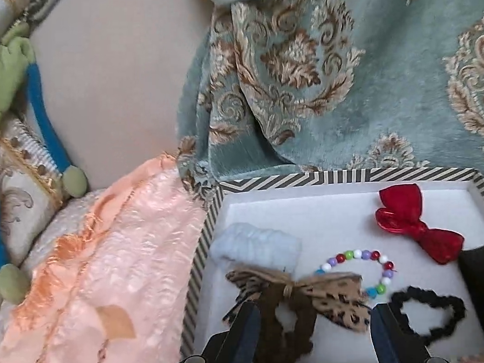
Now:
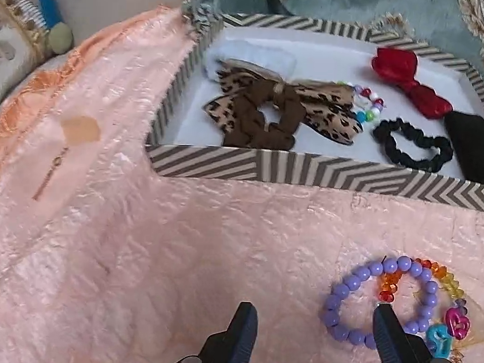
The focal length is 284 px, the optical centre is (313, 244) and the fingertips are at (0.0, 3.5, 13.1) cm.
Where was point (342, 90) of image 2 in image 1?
[348, 281]
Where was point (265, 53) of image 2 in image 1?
[268, 242]
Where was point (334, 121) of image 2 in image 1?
[344, 318]
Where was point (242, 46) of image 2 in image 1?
[244, 234]
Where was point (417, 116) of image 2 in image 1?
[429, 265]
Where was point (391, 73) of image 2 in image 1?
[397, 224]
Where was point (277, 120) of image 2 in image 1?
[293, 324]
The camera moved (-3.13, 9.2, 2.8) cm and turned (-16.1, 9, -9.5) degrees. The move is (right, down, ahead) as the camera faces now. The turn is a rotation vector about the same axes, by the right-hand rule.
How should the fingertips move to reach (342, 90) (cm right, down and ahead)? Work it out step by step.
Match in image 1: (348, 281)
Lens distortion: too large to triangulate
Estimated depth: about 20.5 cm
Right of the camera: about 2.3 cm
Down from the camera: about -12.5 cm
From the fingertips = (right, down, depth) - fingertips = (2.3, -12.5, 20.5) - (0.0, 3.5, 13.1) = (2.3, -16.0, 7.4) cm
Between the fingers? no
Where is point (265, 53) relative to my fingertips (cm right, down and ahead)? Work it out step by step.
Match in image 1: (268, 242)
Lens distortion: too large to triangulate
Estimated depth: about 21.4 cm
Right of the camera: about -4.4 cm
Down from the camera: about -17.4 cm
From the fingertips = (right, down, depth) - fingertips = (-4.4, -17.4, 21.4) - (0.0, 3.5, 13.1) = (-4.4, -20.9, 8.3) cm
Between the fingers? no
